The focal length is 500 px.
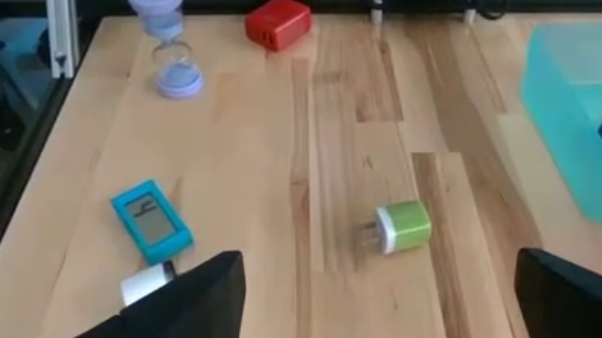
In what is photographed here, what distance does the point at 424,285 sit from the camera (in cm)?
34.0

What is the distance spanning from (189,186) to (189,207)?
0.072 feet

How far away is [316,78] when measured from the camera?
496mm

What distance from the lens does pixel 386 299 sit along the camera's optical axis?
334 mm

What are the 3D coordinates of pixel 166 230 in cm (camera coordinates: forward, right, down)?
(36.7, -9.6, 4.5)

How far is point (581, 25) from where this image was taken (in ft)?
1.411

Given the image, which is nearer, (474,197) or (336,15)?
(474,197)

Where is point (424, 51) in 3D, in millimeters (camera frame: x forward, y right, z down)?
(520, 132, -126)

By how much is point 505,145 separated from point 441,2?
0.687 ft

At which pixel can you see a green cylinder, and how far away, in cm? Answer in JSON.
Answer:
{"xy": [403, 226], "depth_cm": 34.1}

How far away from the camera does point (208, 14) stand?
0.576m

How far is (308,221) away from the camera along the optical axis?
38.0cm

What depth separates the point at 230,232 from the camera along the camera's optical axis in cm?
37.7

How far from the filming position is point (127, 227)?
372mm

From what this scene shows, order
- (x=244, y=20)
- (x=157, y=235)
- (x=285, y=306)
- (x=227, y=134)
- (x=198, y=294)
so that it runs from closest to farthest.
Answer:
(x=198, y=294) < (x=285, y=306) < (x=157, y=235) < (x=227, y=134) < (x=244, y=20)

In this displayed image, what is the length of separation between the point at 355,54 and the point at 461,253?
0.255 m

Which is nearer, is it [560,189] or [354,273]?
[354,273]

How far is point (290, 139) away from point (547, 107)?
227 millimetres
